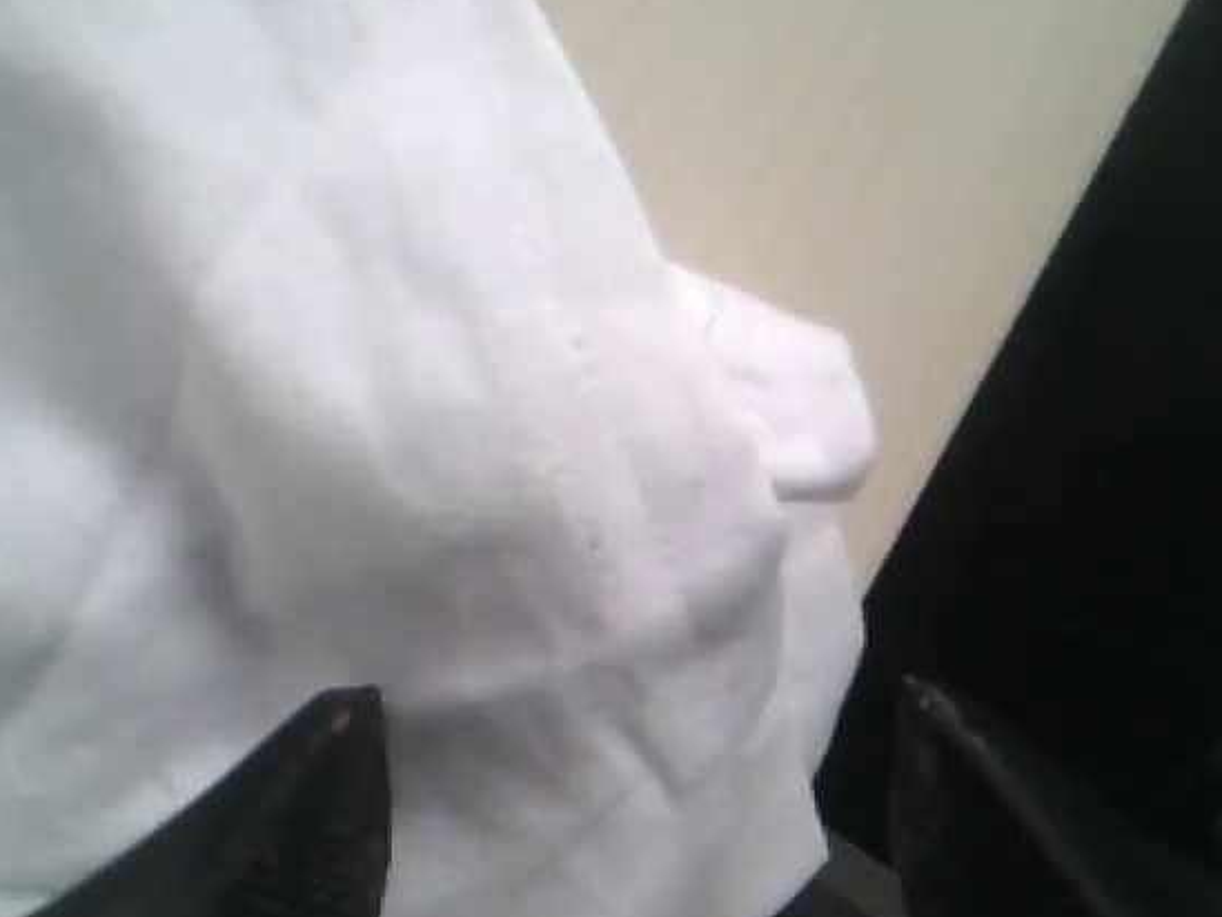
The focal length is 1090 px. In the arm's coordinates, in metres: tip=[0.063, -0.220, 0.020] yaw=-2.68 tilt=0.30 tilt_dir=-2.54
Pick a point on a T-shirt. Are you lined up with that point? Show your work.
T-shirt: at (370, 435)
Where the gripper would land: (590, 666)
Offset right in the picture ≈ -0.025 m
Offset up in the picture ≈ 0.033 m
Picture right, in the arm's axes = (cos(yaw), sin(yaw)) = (cos(-2.68), sin(-2.68)) = (-0.895, -0.445)
Picture up, in the arm's axes = (-sin(yaw), cos(yaw)) = (0.445, -0.895)
Move = offset right × picture right + offset up × picture up = -0.025 × (-0.895, -0.445) + 0.033 × (0.445, -0.895) = (0.037, -0.018) m
New position = tip + move = (0.063, -0.220) + (0.037, -0.018) = (0.100, -0.238) m
Length of the move = √(0.037² + (-0.018)²) = 0.041 m
Lined up (within 0.02 m)? 0.041 ≥ 0.02, so no
